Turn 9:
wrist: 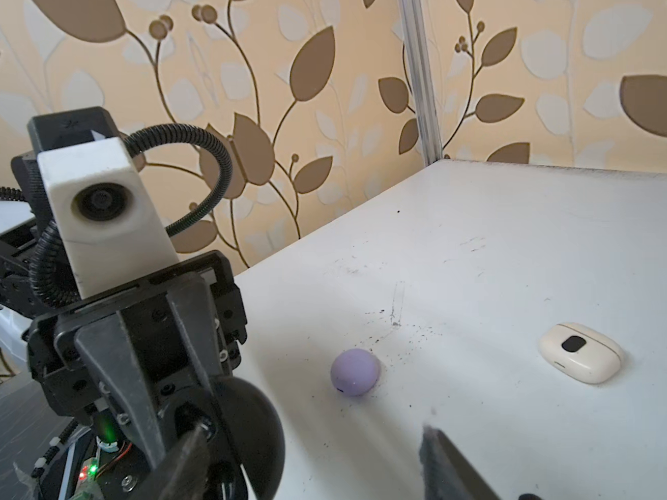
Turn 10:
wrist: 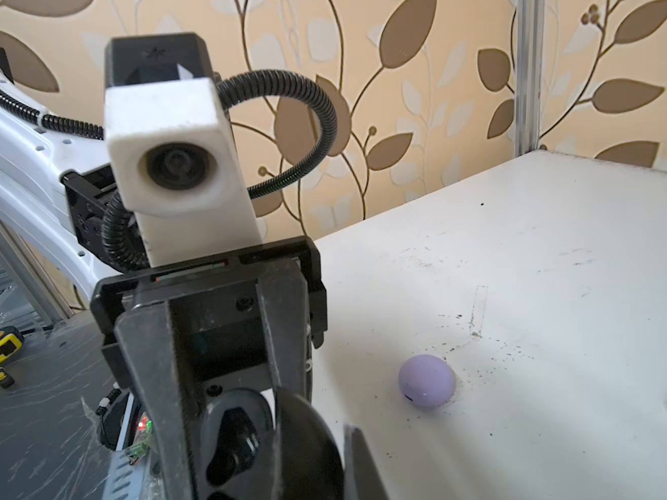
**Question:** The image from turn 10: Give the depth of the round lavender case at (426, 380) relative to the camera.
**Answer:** The distance from the camera to the round lavender case at (426, 380) is 31.3 cm.

